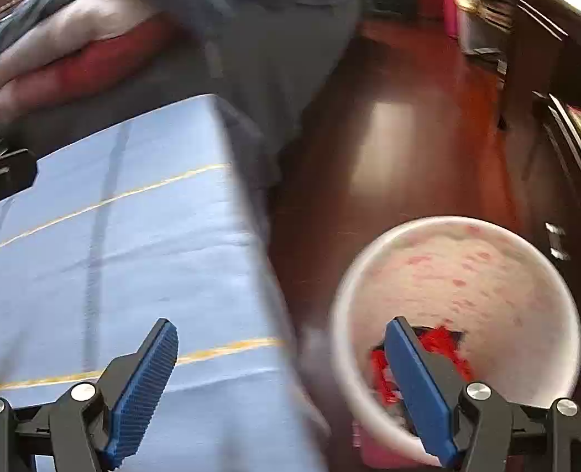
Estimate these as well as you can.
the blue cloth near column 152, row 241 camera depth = 222mm
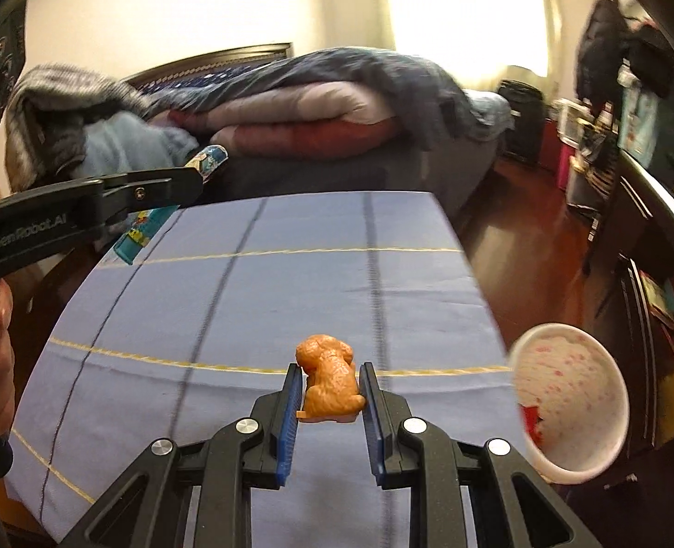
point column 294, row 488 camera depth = 142mm
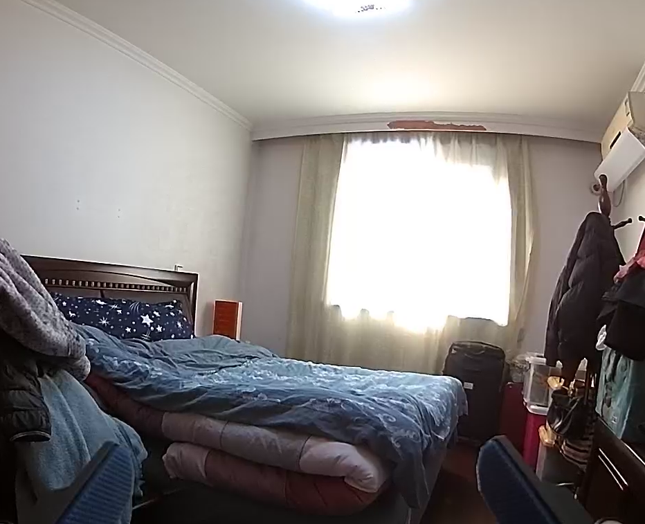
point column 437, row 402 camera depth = 1612mm
